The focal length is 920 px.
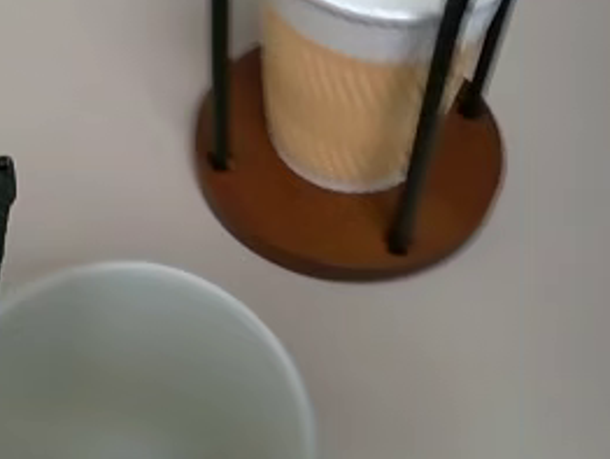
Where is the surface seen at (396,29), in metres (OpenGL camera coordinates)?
(0.023, 0.050, -0.227)

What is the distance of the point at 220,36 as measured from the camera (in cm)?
25.4

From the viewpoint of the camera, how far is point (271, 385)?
0.189 m

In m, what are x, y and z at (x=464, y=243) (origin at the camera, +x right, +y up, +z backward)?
(0.049, -0.004, -0.294)

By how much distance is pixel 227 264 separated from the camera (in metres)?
0.293

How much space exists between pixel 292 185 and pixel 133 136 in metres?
0.062

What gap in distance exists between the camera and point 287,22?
24.3 centimetres

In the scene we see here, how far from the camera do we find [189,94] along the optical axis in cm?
32.9

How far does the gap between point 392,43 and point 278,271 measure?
9.1 cm

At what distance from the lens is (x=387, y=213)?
0.293m

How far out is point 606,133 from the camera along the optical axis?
1.084 ft

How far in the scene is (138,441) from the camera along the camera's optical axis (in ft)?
0.800

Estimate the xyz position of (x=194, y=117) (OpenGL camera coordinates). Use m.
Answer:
(-0.040, 0.040, -0.323)

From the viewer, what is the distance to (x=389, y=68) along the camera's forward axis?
23.9 centimetres
